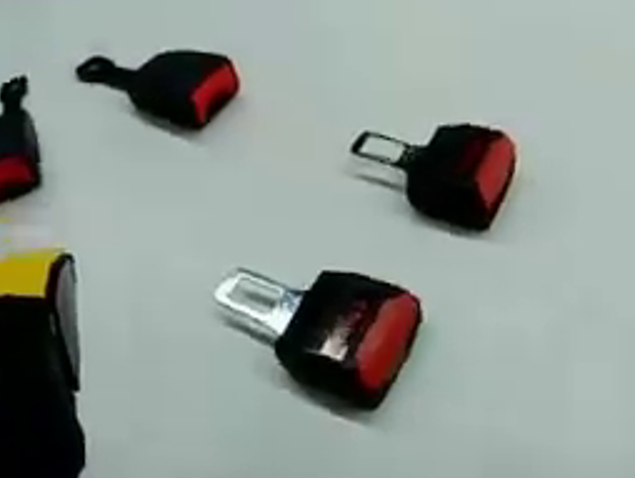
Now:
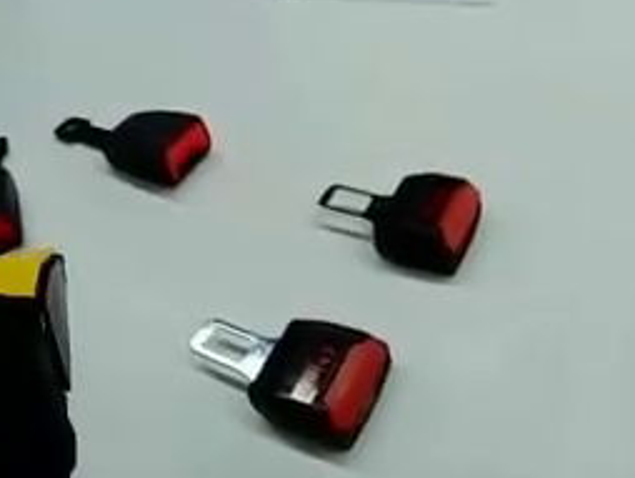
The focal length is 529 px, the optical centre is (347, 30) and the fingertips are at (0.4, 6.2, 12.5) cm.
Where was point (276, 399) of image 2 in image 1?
[304, 355]
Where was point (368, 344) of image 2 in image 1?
[401, 299]
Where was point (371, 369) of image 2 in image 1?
[402, 325]
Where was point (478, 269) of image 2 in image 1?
[512, 225]
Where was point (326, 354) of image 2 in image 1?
[357, 308]
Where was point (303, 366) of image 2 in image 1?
[334, 321]
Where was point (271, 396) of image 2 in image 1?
[299, 351]
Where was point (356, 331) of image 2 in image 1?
[388, 285]
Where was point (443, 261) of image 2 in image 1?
[477, 216]
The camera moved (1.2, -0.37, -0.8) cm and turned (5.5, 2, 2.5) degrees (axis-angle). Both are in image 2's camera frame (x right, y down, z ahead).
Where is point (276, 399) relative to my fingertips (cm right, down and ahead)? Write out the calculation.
In image 1: (304, 355)
Lens distortion: too large to triangulate
Depth by eye ≈ 16.7 cm
Right of the camera ≈ -2.8 cm
Down from the camera ≈ 14.3 cm
From the fingertips = (right, down, depth) − fingertips = (-2.8, 14.3, 16.7) − (0.4, 6.2, 12.5) = (-3.2, 8.1, 4.2) cm
Would the fingertips close on that exact spot? no
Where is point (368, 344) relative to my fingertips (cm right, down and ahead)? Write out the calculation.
In image 1: (401, 299)
Lens distortion: too large to triangulate
Depth by eye ≈ 18.9 cm
Right of the camera ≈ 0.9 cm
Down from the camera ≈ 12.8 cm
From the fingertips = (right, down, depth) − fingertips = (0.9, 12.8, 18.9) − (0.4, 6.2, 12.5) = (0.5, 6.6, 6.4) cm
Would the fingertips close on that exact spot? no
